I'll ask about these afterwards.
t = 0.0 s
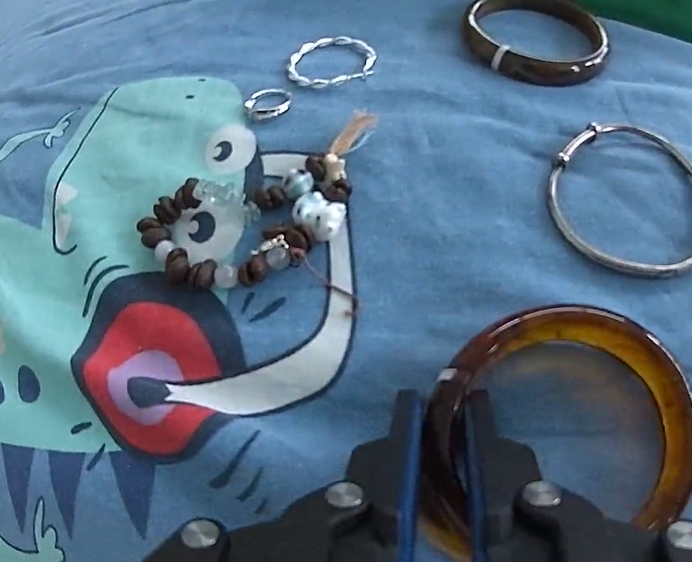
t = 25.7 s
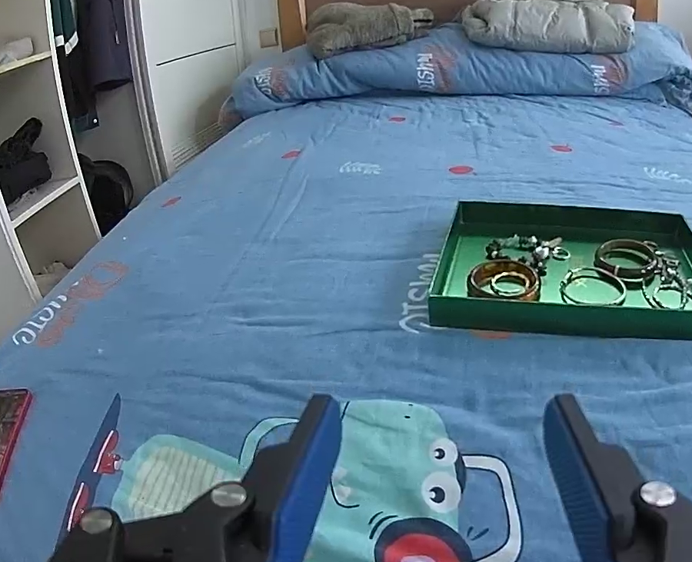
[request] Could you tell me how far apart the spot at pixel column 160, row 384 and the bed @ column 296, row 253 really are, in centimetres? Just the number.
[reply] 25.0
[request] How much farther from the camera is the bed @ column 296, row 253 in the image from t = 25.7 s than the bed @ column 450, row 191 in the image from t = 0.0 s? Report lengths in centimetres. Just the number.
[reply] 44.8
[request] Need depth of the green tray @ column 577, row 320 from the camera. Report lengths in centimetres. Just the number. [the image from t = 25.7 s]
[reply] 38.2
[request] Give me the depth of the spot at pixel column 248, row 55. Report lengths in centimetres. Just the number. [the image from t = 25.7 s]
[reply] 196.5
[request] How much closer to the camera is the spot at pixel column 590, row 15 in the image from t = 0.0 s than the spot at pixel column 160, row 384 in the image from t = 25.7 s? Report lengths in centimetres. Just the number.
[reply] 24.8
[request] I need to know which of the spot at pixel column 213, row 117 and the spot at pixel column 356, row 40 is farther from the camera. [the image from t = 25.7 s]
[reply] spot at pixel column 213, row 117
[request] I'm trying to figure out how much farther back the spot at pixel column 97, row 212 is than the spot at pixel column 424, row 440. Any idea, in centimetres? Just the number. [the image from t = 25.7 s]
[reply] 109.7
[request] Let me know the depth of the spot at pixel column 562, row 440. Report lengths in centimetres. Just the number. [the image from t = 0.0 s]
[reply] 11.3
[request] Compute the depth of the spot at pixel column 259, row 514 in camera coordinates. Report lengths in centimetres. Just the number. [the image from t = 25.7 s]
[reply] 7.8
